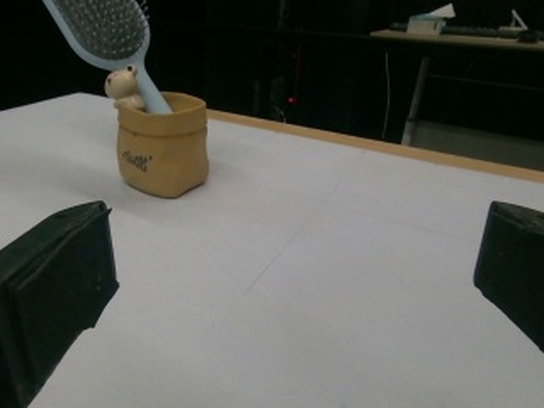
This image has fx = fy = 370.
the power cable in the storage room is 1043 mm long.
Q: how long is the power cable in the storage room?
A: 1043 mm
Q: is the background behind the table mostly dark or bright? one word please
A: dark
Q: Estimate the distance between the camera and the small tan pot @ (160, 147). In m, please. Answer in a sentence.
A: It's 0.303 m away.
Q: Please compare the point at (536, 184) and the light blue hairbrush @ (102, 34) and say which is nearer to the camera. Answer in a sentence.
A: The light blue hairbrush @ (102, 34) sits closer.
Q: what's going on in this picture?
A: a robot gripper's two dark jaws are open over a white tabletop, with a light blue hairbrush standing in a tan pot that has a little animal figure on its rim.
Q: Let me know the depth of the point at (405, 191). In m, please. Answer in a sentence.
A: It's 0.363 m away.
